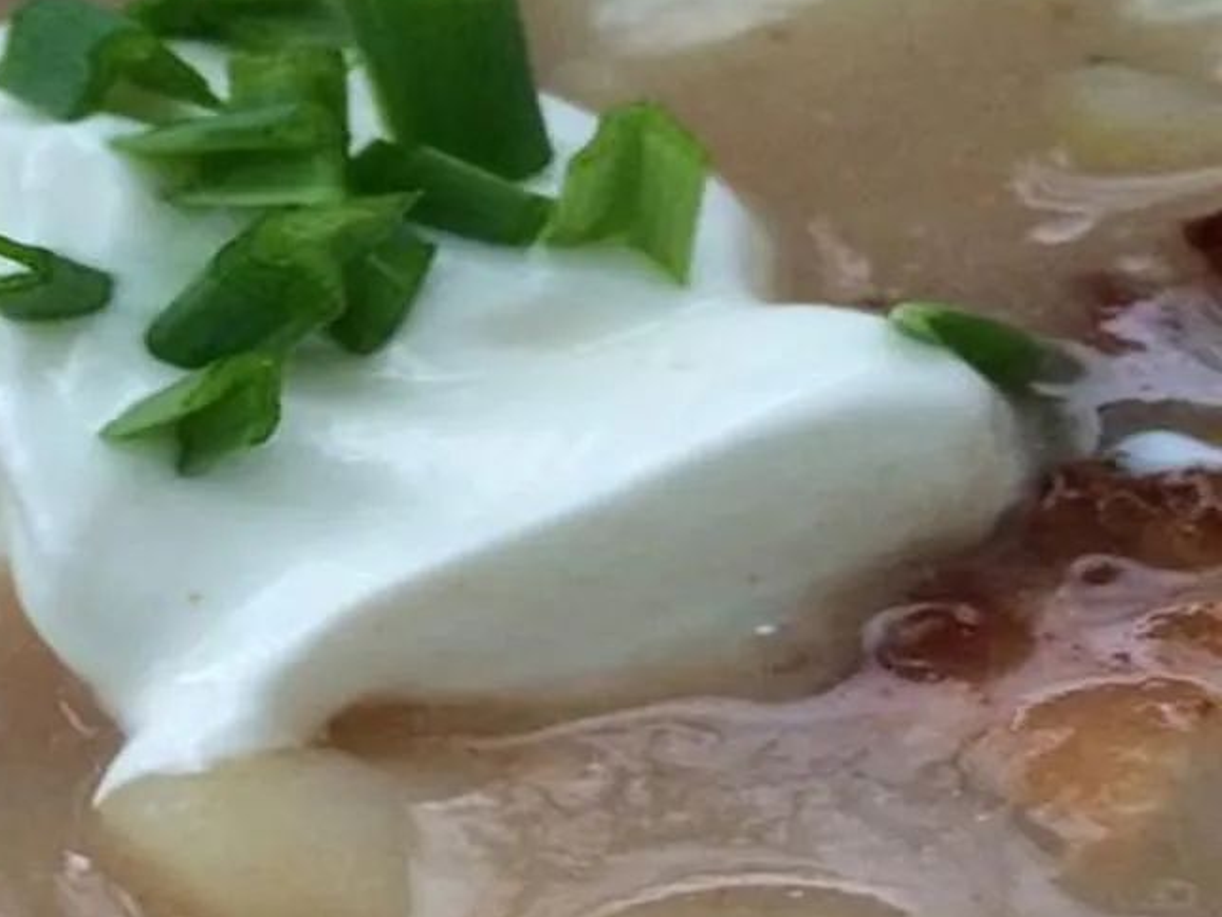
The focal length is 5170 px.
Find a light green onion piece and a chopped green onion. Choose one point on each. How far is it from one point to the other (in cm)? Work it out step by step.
Light green onion piece: at (2, 295), depth ≈ 20.6 cm
Chopped green onion: at (272, 281), depth ≈ 20.2 cm
Offset in the image plane ≈ 1.1 cm
Depth offset = 20.6 - 20.2 = 0.4 cm
Straight-line distance = sqrt(offset in the image plane^2 + depth offset^2) = sqrt(1.1^2 + 0.4^2) = 1.2 cm
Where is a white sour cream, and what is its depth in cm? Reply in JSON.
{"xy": [298, 543], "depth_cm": 20.2}
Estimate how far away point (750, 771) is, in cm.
20.1
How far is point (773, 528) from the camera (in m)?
0.204
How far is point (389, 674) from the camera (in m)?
0.201
